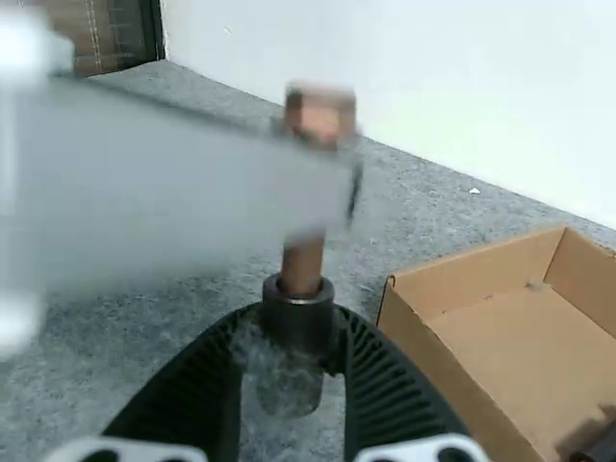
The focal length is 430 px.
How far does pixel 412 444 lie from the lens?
0.077m

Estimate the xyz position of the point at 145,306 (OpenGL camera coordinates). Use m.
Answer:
(-0.111, -0.048, -0.280)

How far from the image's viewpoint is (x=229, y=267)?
318mm

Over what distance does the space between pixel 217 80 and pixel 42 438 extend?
0.572 m

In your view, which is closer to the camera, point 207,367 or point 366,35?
point 207,367

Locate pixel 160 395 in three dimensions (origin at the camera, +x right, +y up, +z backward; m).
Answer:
(-0.031, -0.032, -0.085)

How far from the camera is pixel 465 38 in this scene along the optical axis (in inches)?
16.92

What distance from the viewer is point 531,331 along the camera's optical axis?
11.29 inches

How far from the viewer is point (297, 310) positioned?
0.103 meters

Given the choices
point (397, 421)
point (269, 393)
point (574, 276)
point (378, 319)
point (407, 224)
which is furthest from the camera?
point (407, 224)

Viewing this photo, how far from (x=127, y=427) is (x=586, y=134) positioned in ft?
1.456

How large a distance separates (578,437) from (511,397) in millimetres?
36

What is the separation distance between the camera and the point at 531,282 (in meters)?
0.325

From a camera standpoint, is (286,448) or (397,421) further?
(286,448)

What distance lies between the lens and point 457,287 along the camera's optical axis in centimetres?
28.4

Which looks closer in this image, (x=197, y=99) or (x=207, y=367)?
(x=207, y=367)

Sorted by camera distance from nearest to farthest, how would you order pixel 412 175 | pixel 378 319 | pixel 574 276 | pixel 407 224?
pixel 378 319 < pixel 574 276 < pixel 407 224 < pixel 412 175

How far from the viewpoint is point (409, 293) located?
0.261 metres

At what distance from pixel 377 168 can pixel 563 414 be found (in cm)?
29.8

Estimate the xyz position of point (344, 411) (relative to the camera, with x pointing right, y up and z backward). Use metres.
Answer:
(0.013, -0.095, -0.230)

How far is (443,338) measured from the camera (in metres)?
0.275

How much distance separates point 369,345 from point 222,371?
3.5cm

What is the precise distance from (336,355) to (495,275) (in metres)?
0.220
